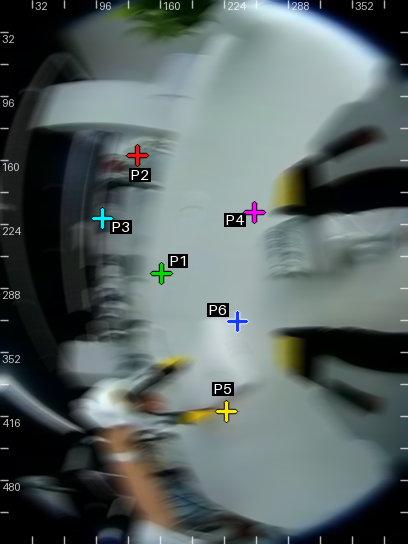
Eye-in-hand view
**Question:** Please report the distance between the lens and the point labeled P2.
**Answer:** Maybe 159.9 cm.

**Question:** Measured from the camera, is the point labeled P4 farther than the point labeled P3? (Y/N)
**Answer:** N

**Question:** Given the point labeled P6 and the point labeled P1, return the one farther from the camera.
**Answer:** The point labeled P1 is farther.

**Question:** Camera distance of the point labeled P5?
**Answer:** 19.3 cm.

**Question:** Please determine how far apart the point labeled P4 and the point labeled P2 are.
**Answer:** Best guess: 203.1 cm.

